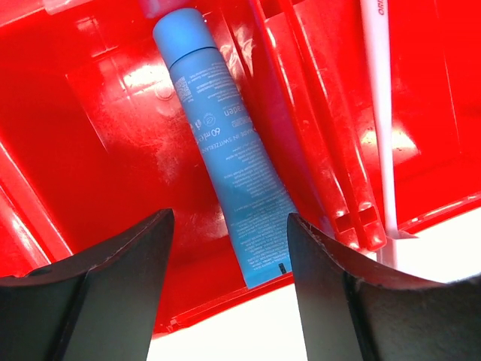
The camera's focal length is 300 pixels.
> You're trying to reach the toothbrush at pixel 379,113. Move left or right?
right
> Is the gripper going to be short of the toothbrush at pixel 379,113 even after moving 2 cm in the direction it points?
Yes
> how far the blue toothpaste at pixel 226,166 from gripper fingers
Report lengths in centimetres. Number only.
2.7
